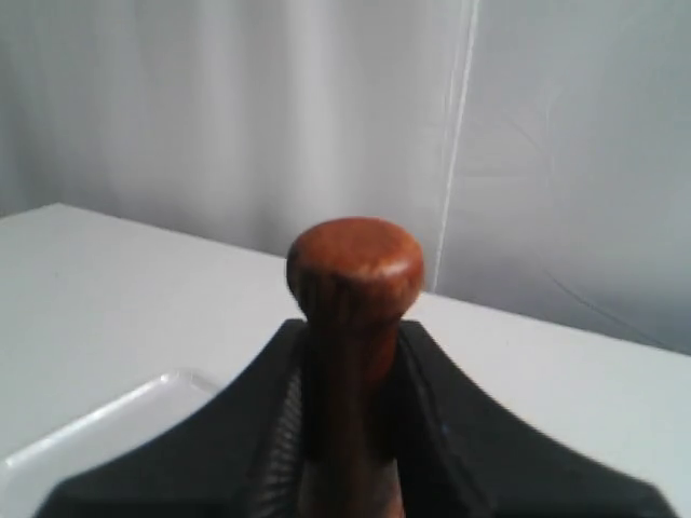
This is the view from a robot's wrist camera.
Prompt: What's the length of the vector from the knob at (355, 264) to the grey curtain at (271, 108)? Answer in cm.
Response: I get 73.9 centimetres.

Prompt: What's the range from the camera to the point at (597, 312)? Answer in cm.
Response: Roughly 69.1 centimetres.

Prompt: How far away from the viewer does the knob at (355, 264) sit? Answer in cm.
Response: 9.5 centimetres, roughly.

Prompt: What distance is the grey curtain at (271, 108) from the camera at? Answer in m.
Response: I'd say 0.798 metres.

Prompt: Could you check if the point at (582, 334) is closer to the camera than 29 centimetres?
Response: no

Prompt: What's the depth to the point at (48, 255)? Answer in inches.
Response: The camera is 32.9 inches from the point at (48, 255).

